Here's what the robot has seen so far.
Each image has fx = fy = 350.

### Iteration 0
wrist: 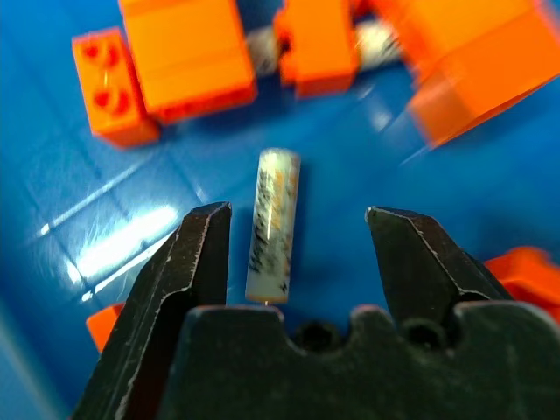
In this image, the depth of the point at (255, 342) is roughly 2 in.
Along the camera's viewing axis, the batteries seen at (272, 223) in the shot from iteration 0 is 4 in out.
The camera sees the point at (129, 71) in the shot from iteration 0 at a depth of 4 in.

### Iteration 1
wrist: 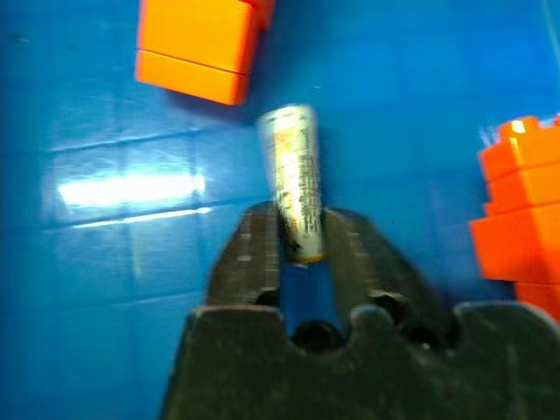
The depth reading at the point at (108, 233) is 4 in.

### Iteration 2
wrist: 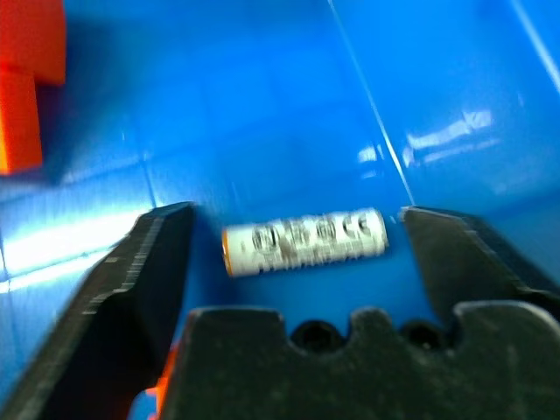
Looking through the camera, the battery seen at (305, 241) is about 4 in away.
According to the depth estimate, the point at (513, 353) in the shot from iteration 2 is 2 in from the camera.
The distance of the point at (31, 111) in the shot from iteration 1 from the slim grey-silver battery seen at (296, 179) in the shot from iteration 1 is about 4 in.
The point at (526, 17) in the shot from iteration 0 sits 4 in from the camera.
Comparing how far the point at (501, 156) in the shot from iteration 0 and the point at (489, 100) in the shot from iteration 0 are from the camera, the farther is the point at (501, 156) in the shot from iteration 0.
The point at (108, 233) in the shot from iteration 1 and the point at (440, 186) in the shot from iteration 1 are 4 in apart.
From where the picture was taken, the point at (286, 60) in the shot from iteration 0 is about 4 in away.
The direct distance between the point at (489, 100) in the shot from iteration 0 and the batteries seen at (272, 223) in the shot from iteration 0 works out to 3 in.
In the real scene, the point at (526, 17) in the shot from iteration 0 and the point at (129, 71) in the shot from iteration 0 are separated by 4 in, point to point.
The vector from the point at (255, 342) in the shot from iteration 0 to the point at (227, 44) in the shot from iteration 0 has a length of 3 in.
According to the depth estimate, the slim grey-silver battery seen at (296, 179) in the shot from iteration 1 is 4 in from the camera.
